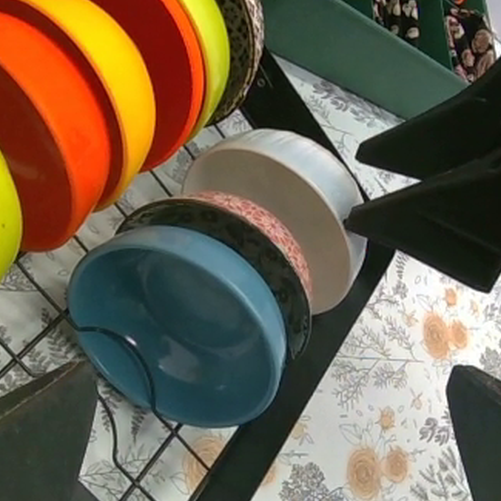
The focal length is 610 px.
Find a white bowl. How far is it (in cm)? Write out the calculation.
Pixel: (279, 170)
Endpoints: (223, 141), (359, 267)
Size in the image = √((359 - 223)² + (267 - 141)²) = 185 px
Real size ≈ 10.3 cm
Distance from the camera = focal length × real size / size in the image = 610 × 10.3 / 185 = 34.0 cm
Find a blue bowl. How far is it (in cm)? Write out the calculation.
Pixel: (167, 289)
Endpoints: (102, 246), (265, 408)
Size in the image = √((265 - 102)² + (408 - 246)²) = 230 px
Real size ≈ 11.1 cm
Distance from the camera = focal length × real size / size in the image = 610 × 11.1 / 230 = 29.4 cm
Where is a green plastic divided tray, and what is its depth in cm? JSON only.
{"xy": [324, 28], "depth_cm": 47.6}
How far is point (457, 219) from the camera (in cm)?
29.5
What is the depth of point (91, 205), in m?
0.27
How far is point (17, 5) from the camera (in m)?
0.25
